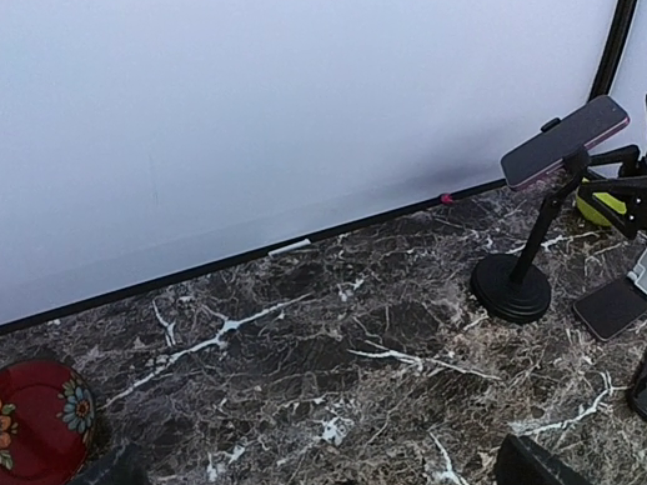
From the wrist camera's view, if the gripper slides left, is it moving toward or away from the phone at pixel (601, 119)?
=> away from
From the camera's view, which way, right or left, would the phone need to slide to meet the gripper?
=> left
